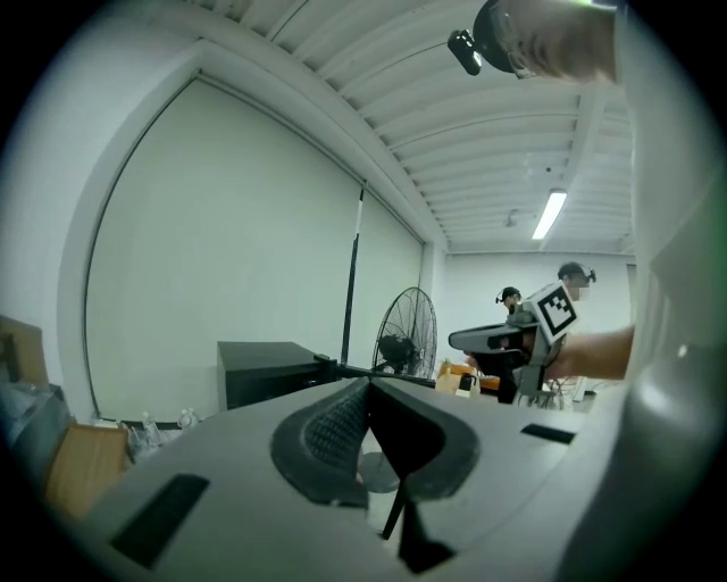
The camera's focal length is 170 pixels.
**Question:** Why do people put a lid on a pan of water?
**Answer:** A lid traps heat, so the water boils faster.

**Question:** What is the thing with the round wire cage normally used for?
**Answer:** Moving air to cool people

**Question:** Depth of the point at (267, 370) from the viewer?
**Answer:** Approximately 47 cm

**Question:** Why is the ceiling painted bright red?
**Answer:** The ceiling isn't red; it's white.

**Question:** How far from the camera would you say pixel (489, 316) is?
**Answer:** Approximately 293 cm

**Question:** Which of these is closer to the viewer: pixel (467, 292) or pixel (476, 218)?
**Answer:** Pixel (476, 218)

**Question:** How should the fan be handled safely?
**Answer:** Keep fingers clear of the blades

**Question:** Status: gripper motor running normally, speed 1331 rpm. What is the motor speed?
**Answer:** 1331 rpm

